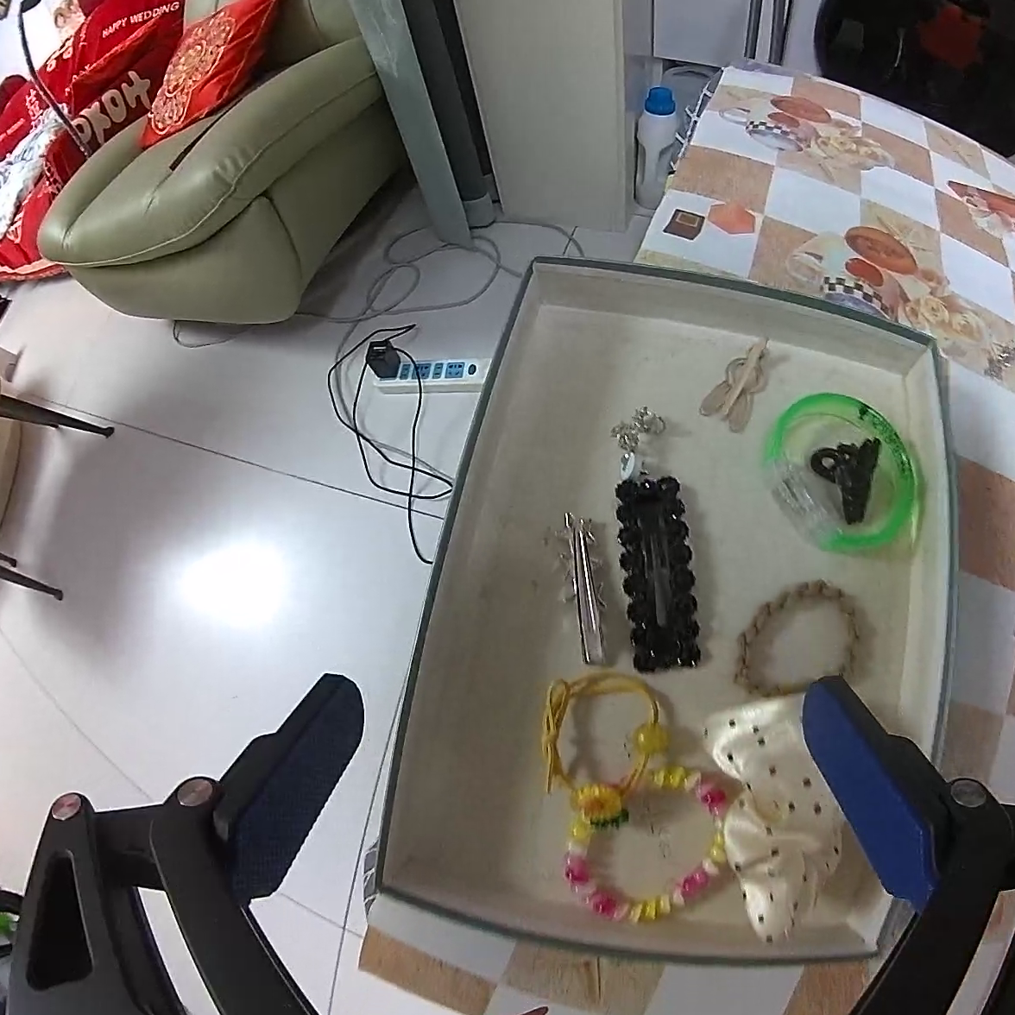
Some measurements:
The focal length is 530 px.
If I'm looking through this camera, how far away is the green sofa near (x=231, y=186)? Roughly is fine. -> 19 in.
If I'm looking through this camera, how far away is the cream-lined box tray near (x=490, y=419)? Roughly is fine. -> 9 in.
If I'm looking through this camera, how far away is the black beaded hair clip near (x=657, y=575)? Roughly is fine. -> 8 in.
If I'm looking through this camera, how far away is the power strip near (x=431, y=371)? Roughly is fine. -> 35 in.
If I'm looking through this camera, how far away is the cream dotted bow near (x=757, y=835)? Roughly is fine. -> 6 in.
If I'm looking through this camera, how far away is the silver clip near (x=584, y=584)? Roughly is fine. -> 9 in.
